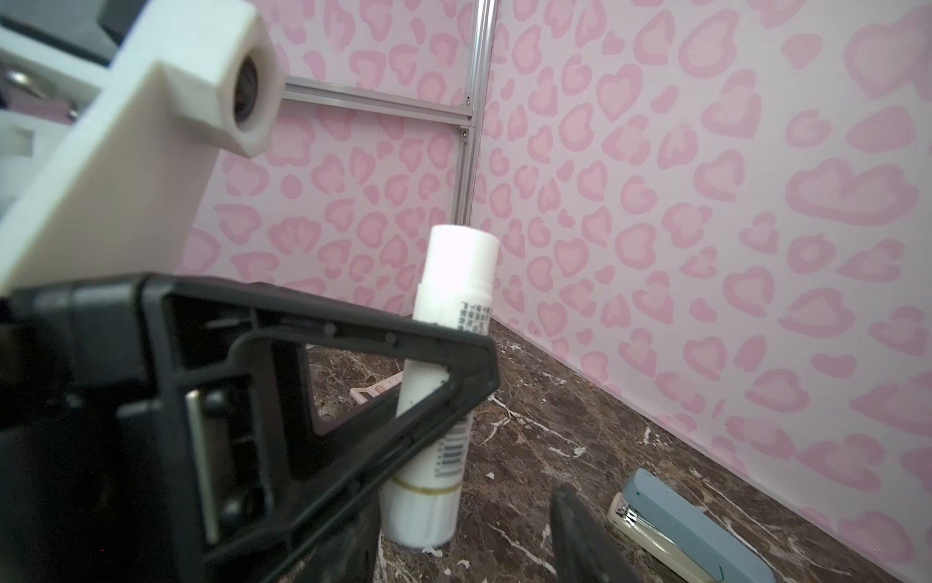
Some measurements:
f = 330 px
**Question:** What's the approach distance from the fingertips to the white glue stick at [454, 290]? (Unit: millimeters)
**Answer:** 27 millimeters

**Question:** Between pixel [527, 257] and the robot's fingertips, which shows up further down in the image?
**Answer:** the robot's fingertips

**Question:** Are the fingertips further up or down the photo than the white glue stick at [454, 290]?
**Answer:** down

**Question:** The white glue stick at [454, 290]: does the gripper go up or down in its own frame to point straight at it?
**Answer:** up

